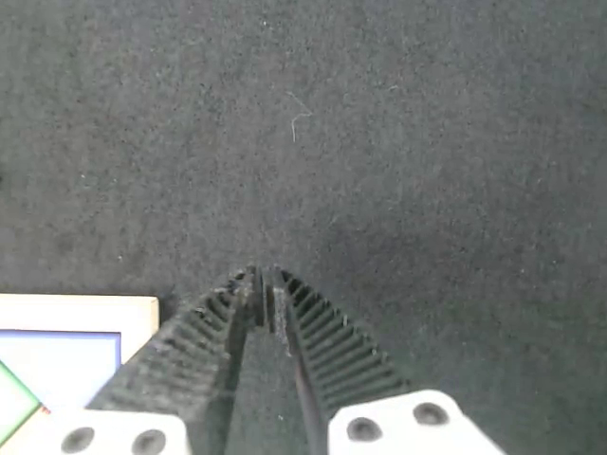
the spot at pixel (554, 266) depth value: 15.8 centimetres
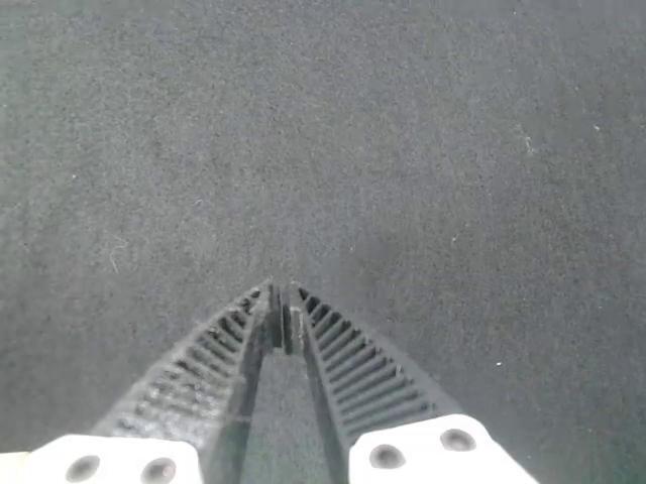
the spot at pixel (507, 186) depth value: 18.3 centimetres
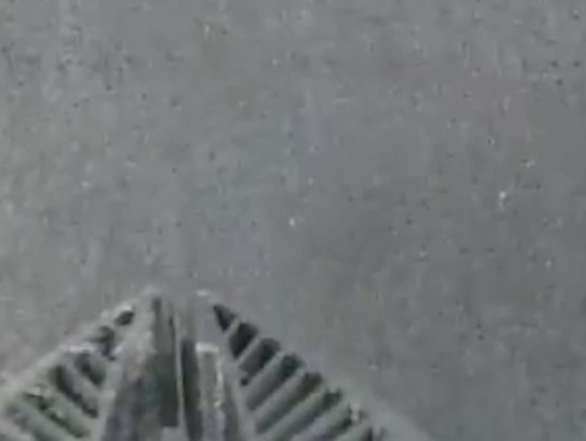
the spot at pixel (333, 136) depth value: 18.2 centimetres
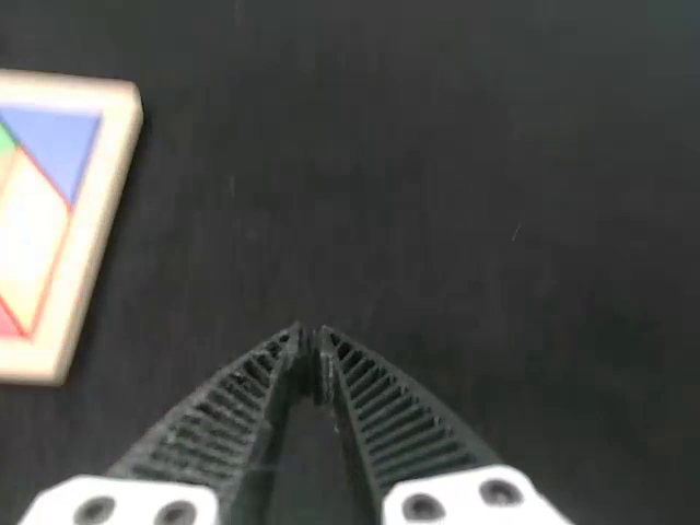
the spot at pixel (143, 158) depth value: 19.1 centimetres
